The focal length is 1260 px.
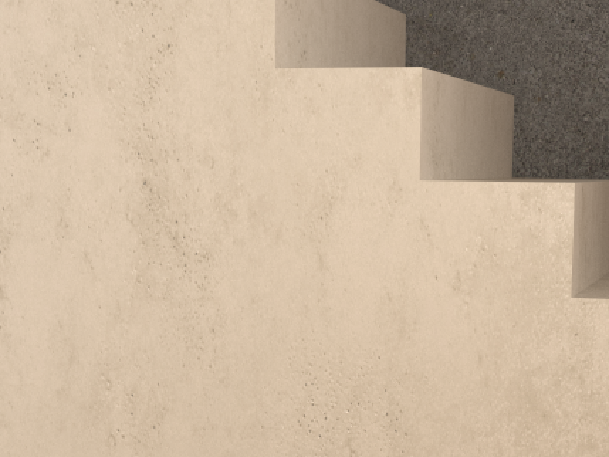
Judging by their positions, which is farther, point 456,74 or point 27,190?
point 456,74

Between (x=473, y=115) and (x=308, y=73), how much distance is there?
0.44 metres

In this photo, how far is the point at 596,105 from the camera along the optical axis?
272 cm

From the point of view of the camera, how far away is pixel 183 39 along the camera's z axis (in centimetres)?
217

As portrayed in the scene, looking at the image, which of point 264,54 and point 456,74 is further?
point 456,74

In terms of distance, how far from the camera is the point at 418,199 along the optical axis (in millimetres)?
2038

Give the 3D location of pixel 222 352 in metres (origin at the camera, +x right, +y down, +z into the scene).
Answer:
(-0.14, 0.21, 2.17)

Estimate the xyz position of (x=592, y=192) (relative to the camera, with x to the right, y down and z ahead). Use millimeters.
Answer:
(499, -63, 2165)

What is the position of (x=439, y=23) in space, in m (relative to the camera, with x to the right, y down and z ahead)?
(0.30, -0.45, 2.83)

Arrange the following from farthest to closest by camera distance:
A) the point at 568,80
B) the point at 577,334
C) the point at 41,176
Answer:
the point at 568,80 > the point at 41,176 > the point at 577,334

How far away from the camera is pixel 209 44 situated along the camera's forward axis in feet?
7.06

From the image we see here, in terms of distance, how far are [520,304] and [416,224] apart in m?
0.21

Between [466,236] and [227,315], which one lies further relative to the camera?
[227,315]

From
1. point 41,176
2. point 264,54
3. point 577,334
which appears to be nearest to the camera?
point 577,334

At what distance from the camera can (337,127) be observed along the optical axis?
6.83 ft

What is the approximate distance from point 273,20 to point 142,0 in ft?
0.78

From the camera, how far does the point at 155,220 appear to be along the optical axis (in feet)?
7.22

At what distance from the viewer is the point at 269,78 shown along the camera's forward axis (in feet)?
6.95

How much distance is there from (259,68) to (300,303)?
39 centimetres

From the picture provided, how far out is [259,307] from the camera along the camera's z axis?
2.14 m

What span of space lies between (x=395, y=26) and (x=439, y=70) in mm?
146

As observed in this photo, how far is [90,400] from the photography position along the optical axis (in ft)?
7.42

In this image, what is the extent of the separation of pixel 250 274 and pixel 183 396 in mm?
251
